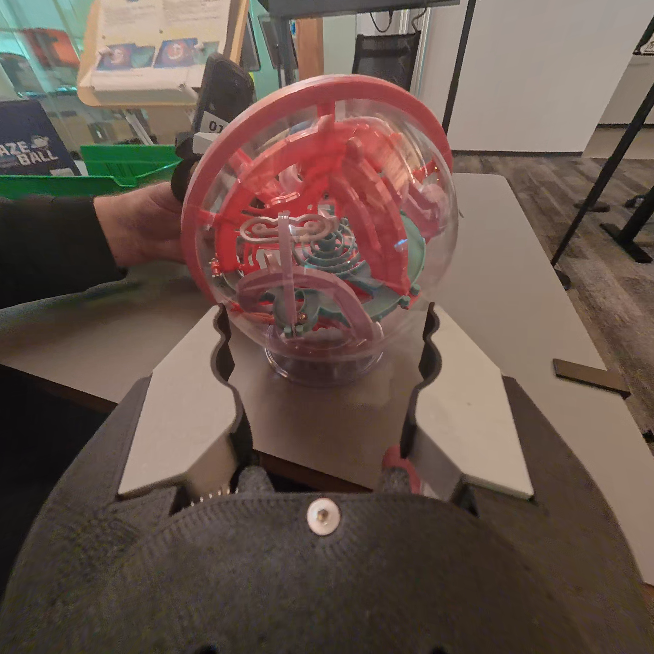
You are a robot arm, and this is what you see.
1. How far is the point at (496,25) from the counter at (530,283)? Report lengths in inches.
around 182.8 in
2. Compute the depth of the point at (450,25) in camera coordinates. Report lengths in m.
around 3.167 m
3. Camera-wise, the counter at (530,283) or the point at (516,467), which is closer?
the point at (516,467)
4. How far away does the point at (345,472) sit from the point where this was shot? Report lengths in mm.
around 168 mm
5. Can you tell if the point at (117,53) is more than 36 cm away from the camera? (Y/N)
Y
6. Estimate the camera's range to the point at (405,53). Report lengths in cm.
around 177.2 cm
